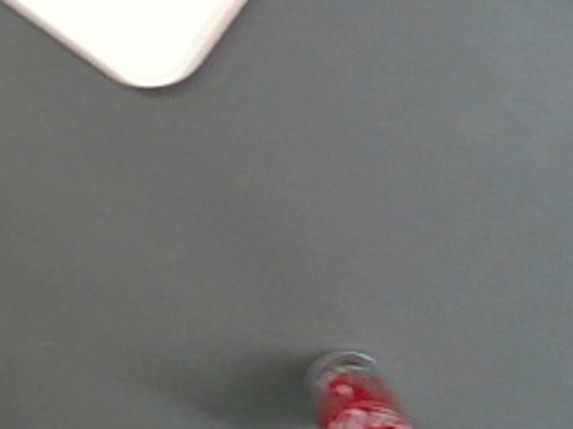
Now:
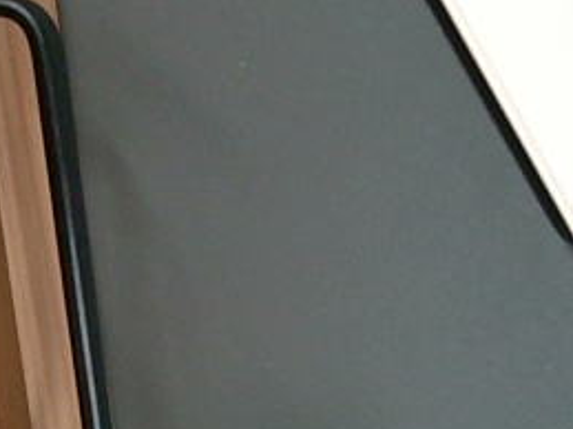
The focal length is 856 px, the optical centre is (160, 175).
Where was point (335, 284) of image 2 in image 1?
[2, 177]
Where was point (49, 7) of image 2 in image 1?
out of view
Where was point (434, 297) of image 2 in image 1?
[67, 157]
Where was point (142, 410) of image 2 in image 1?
out of view
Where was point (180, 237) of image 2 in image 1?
out of view
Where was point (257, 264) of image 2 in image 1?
out of view
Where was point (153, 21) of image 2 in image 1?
out of view
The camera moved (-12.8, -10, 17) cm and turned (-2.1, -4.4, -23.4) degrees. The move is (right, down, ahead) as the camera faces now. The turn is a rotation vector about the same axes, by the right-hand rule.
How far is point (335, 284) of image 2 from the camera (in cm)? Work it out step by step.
Same point in image 1: (2, 177)
Lens distortion: small
With the camera's turn undone = (2, 177) rotated by (2.1, 4.4, 23.4) degrees = (85, 97)
Parallax in x = 85 - 335 = -250 px
Pixels from centre = 85 - 160 = -75 px
Depth = (focal length × move right - pixels from centre × move ahead) / parallax = (856 × (-12.8) - (-75) × 17) / (-250) = (-10956.8 - (-1275)) / (-250) = -9681.8 / (-250) = 38.7 cm
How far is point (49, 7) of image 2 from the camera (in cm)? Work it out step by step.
Same point in image 1: out of view, so can't triangulate
Depth by eye ≈ 37.0 cm
